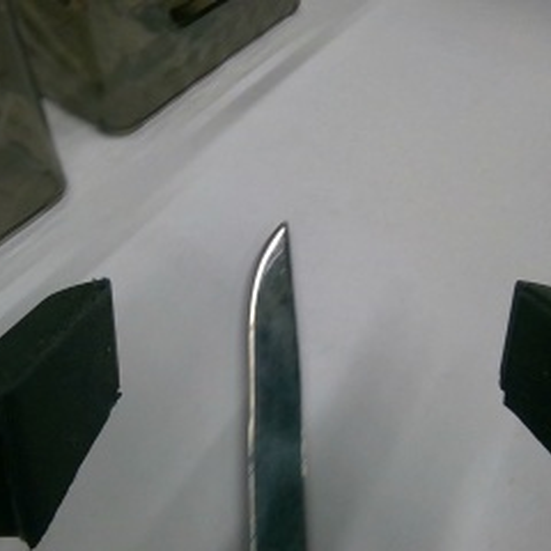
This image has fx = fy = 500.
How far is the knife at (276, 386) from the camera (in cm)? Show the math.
True span: about 1.5 cm
Endpoints: (248, 388), (298, 386)
Span in the image = sqrt((298 - 248)^2 + (388 - 386)^2) = 50 px
Distance from the camera = focal length * true span / span in the image = 500 * 1.5 / 50 = 15.0 cm
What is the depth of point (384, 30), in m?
0.272
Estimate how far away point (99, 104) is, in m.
0.196
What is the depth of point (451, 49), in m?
0.268
